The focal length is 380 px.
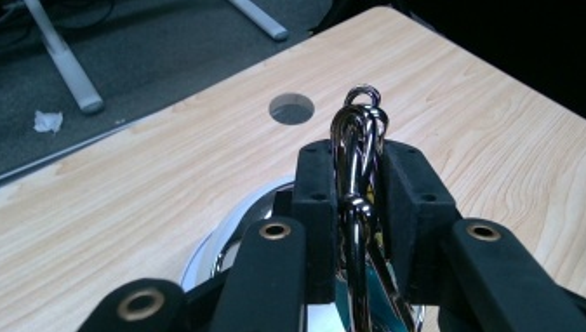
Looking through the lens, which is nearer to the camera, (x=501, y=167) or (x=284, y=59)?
(x=501, y=167)

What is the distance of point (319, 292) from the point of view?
0.082 meters

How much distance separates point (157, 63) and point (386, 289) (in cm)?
153.0

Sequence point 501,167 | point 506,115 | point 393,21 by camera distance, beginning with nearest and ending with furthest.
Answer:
1. point 501,167
2. point 506,115
3. point 393,21

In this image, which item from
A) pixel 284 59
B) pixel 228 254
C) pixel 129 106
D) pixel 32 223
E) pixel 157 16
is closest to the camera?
pixel 228 254

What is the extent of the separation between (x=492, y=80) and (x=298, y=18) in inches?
54.46

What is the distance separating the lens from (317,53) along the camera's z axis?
47.3cm

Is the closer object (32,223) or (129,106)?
(32,223)

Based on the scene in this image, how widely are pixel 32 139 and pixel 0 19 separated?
2.290 feet

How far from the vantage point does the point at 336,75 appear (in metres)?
0.448

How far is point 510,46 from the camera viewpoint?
0.804 metres

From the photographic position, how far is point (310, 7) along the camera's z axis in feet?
5.701

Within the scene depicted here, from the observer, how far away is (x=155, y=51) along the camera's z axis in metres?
1.508

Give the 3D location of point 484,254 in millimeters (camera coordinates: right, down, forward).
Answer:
(32, 15, 62)

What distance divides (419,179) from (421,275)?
20mm

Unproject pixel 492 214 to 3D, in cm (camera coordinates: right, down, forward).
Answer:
(18.4, 4.5, 33.5)

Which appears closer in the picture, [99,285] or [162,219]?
[99,285]

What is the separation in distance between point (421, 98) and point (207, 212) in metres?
0.269

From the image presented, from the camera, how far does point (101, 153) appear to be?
375mm

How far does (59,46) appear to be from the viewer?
140.0 cm

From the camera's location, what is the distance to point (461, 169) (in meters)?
0.366

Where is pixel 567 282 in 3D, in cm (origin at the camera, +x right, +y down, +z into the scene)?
(22.7, 9.7, 29.8)

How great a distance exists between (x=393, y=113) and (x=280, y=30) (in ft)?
4.123
